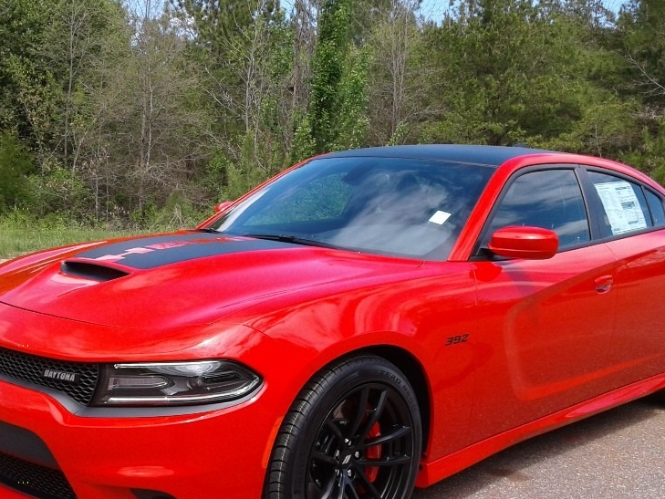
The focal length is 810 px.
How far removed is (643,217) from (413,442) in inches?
92.5

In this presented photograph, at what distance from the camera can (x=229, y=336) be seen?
8.20 feet

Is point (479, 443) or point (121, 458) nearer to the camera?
point (121, 458)

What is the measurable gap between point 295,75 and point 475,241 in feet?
78.3

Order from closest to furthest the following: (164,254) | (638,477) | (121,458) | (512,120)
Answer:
(121,458) → (164,254) → (638,477) → (512,120)

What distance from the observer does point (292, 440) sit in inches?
102

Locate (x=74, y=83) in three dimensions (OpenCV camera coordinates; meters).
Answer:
(-11.21, -7.21, 34.80)

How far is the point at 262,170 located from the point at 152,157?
50.2ft

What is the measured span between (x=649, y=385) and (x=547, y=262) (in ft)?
4.47

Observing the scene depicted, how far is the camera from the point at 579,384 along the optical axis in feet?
13.0

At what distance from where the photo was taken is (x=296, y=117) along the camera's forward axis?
22.9 metres

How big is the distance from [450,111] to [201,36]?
12.3 m

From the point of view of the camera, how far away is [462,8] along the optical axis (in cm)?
3366

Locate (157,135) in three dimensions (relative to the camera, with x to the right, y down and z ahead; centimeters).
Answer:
(-743, -484, 3413)

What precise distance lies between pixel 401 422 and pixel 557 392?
1.13m

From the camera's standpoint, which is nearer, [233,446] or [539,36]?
[233,446]

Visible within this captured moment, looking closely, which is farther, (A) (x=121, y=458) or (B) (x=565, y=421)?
(B) (x=565, y=421)

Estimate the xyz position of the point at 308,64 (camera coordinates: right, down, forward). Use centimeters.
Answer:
(-77, -599, 2616)

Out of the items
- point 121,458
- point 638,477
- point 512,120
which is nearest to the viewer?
point 121,458

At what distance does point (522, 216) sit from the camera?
3.82 m

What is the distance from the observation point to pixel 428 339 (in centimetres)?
305

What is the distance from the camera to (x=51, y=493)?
2583 mm

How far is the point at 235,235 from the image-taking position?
12.6 ft
